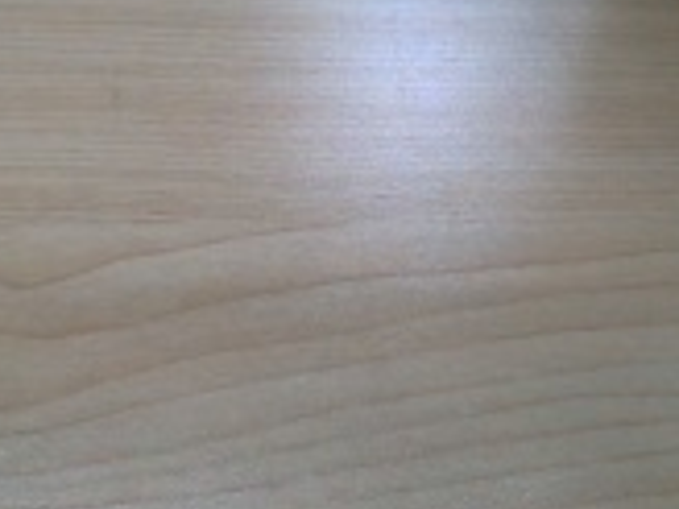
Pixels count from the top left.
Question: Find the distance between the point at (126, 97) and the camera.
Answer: ~7.2 in

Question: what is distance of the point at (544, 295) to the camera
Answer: ~6.3 in

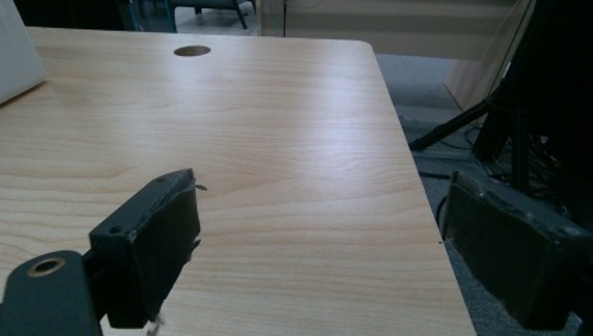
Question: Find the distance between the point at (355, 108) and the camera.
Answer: ~11.4 in

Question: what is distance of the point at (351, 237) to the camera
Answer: ~6.6 in

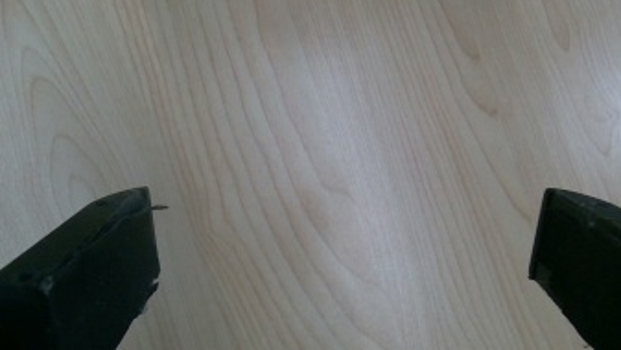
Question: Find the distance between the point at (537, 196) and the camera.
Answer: ~9.2 in

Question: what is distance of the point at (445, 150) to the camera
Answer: ~8.8 in

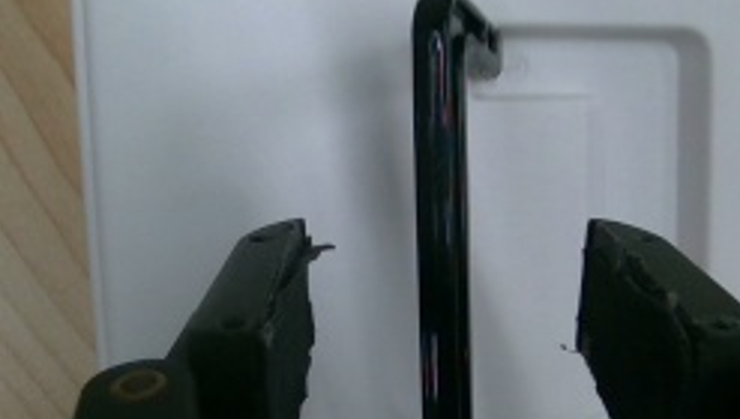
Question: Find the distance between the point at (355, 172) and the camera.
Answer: ~5.7 in

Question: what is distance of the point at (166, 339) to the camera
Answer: ~5.6 in

